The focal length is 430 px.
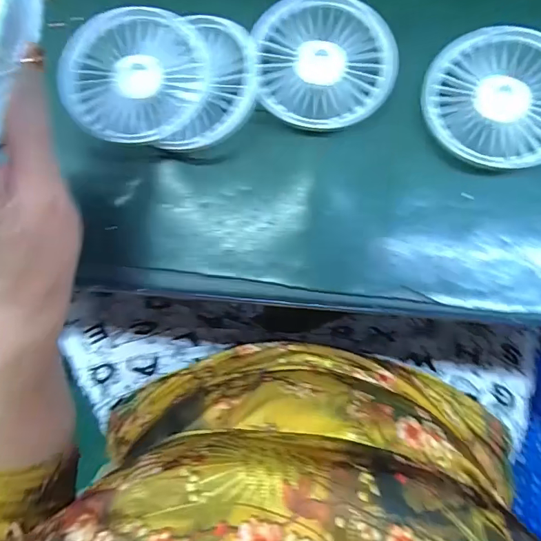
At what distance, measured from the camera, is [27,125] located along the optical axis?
0.196 metres

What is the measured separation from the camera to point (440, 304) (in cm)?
26.7

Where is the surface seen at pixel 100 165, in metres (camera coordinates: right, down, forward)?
(-0.120, -0.074, 0.298)

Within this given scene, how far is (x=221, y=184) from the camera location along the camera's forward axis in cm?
28.4

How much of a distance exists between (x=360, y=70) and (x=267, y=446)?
0.777ft

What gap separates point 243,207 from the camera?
280 millimetres

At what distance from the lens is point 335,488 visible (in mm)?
213

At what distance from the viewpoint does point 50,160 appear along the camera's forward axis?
0.205m

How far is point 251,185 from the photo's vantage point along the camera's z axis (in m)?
0.283

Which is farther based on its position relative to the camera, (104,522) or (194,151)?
(194,151)

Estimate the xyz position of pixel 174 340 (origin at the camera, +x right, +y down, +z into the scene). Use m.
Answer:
(-0.103, 0.075, 0.458)

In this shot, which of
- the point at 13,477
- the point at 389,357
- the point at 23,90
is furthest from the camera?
the point at 389,357

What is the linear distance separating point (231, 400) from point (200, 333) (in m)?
0.169

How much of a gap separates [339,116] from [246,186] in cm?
7.4

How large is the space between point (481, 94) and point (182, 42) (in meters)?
0.191

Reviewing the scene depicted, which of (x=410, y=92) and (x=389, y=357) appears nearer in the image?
(x=410, y=92)

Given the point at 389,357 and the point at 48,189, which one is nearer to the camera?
the point at 48,189

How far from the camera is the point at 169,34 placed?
0.272 metres

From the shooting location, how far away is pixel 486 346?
45.9 centimetres

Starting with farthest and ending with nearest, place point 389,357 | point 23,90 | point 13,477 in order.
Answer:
1. point 389,357
2. point 13,477
3. point 23,90

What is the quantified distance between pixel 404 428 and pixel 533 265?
0.437 feet

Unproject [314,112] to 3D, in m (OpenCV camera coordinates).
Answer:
(0.028, -0.101, 0.272)

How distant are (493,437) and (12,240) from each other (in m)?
0.433
